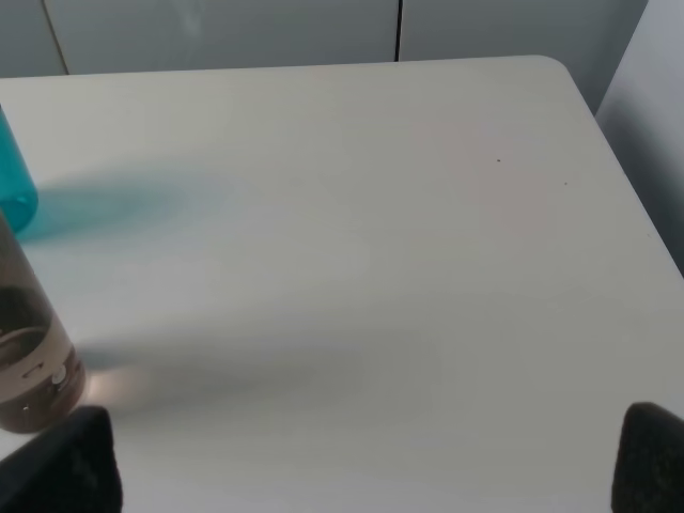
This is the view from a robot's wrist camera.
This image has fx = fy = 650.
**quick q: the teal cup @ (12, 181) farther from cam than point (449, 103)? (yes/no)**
no

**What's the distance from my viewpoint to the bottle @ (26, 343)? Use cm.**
It's roughly 33.9cm from the lens.

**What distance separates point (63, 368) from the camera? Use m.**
About 0.376m from the camera.

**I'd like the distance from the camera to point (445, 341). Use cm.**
I'd say 44.2cm.

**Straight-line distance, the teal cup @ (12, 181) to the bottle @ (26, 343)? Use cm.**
About 19.3cm, straight-line.

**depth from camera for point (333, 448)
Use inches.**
15.4in from the camera.

